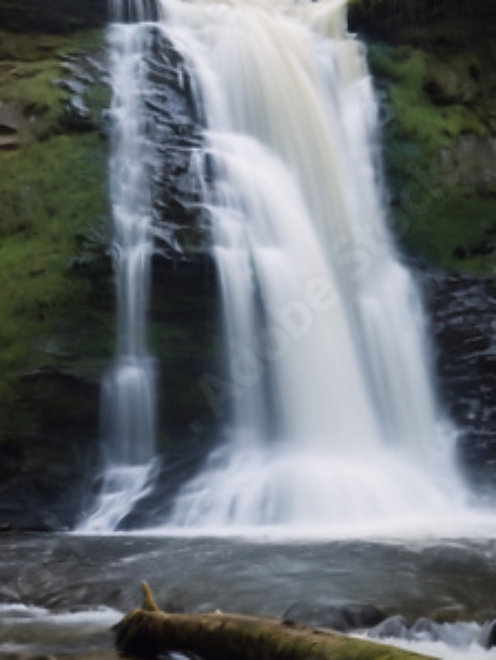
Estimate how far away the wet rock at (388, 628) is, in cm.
456.2
